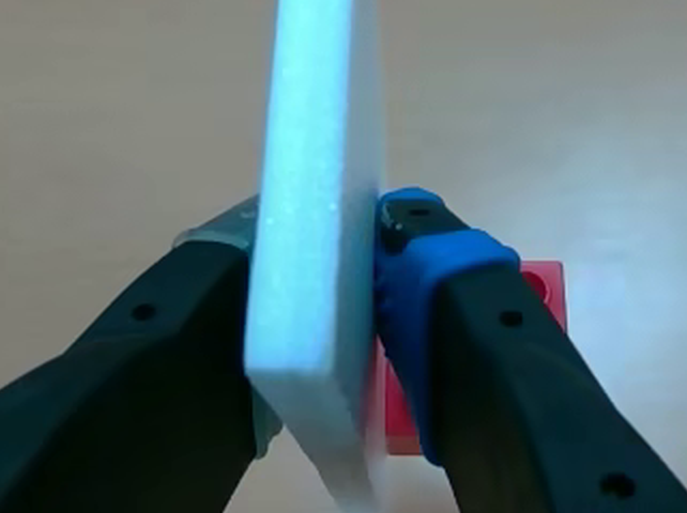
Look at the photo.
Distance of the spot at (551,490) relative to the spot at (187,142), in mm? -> approx. 236 millimeters
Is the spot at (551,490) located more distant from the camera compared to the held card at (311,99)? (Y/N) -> N
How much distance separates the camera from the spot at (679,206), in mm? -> approx. 251 millimeters
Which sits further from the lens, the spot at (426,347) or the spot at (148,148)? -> the spot at (148,148)
